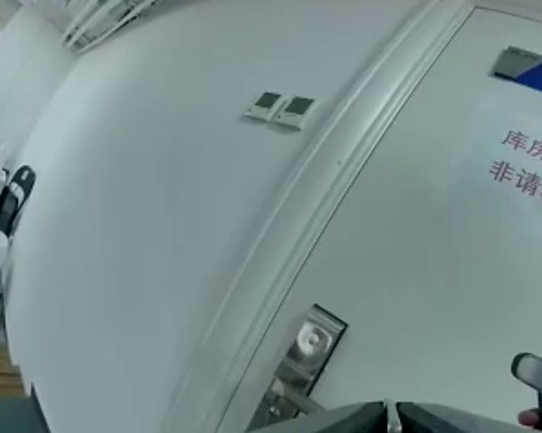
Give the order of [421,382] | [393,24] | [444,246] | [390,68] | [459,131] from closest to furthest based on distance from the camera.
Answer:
[421,382] < [444,246] < [459,131] < [390,68] < [393,24]

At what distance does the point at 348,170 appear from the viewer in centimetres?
51.7

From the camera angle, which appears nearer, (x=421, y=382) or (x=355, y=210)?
(x=421, y=382)

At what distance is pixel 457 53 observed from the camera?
0.51 meters

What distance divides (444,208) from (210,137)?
25.76 inches

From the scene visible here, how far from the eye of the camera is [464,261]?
338 millimetres

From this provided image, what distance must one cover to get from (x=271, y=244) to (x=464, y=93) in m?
0.49

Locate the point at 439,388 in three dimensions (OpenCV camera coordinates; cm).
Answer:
(22.3, 24.5, 28.8)

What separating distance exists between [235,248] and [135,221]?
45.5cm

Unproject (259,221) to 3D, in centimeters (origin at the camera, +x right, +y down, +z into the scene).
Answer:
(-2.3, 0.9, 57.3)

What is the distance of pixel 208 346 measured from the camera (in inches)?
20.66

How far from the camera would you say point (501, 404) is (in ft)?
0.74

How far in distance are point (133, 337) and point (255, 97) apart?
0.70 meters

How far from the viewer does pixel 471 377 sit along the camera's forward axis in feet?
0.88

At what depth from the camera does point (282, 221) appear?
0.53 meters

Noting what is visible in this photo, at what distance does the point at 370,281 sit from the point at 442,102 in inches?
15.37

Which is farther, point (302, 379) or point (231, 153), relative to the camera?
point (231, 153)

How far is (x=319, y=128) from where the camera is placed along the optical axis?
1.957 ft

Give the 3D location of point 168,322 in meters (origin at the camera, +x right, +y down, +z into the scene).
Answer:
(-0.246, 0.230, 0.634)

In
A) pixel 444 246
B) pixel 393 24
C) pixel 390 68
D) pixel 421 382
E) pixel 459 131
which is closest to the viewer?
pixel 421 382

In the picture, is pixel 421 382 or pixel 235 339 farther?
pixel 235 339

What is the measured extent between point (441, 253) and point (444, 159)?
18.0cm

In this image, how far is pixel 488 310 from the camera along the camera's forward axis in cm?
29.0
